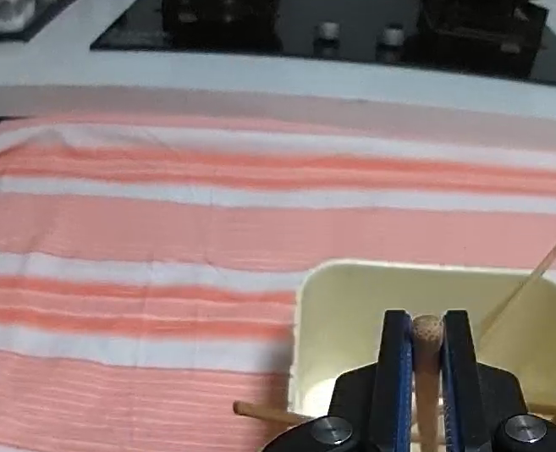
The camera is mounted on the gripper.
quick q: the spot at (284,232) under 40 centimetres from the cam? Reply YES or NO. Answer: NO.
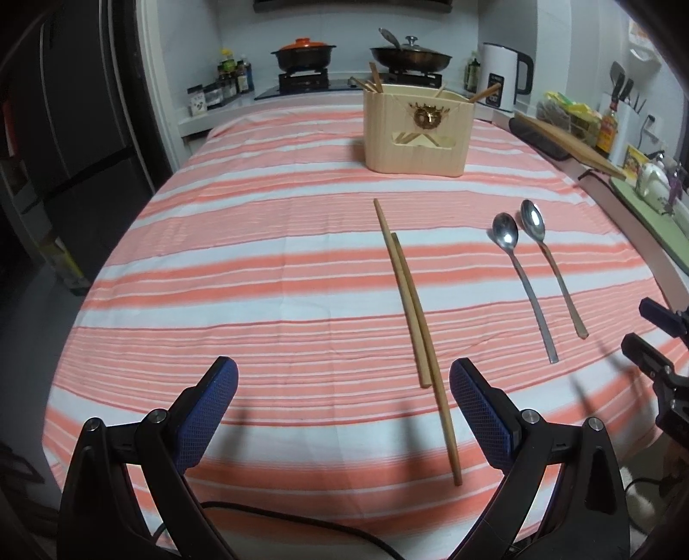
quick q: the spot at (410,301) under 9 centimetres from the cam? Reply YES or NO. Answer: NO.
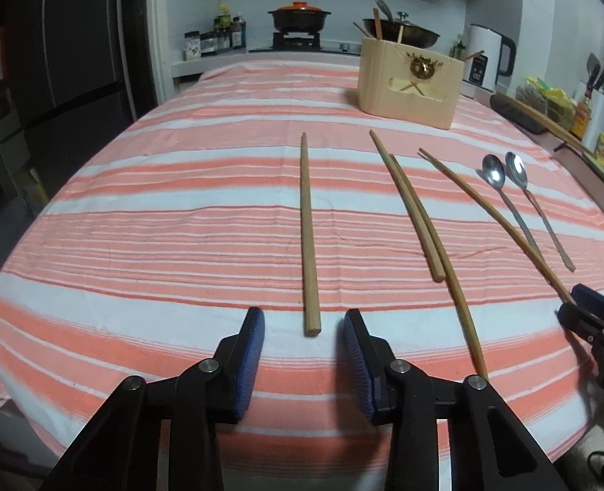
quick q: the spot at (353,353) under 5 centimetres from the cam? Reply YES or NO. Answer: NO.
